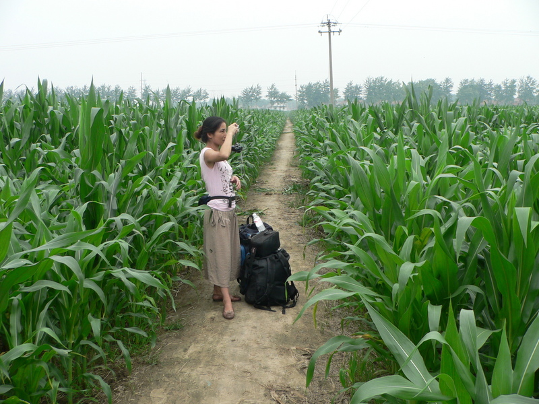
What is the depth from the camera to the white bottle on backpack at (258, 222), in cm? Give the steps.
Opposite edges: (253, 213), (262, 231)
Real size parallel to the image plane: about 17.4 cm
Apparent size = sqrt((262 - 253)^2 + (231 - 213)^2) = 20 px
Focal length: about 410 px
Depth = focal length * real size / apparent size = 410 * 17.4 / 20 = 356.7 cm
